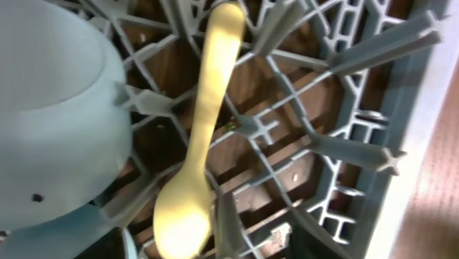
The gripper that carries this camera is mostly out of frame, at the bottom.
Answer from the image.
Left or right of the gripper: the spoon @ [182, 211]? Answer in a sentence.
To center on the spoon @ [182, 211], the arm must translate left.
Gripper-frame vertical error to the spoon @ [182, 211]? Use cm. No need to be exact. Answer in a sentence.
The gripper's vertical error to the spoon @ [182, 211], expressed in its own frame, is 3 centimetres down.
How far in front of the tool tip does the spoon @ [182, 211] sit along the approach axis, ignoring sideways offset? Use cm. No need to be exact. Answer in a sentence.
Ignoring sideways offset, the spoon @ [182, 211] is ahead of the fingertips along the tool axis by 6 centimetres.
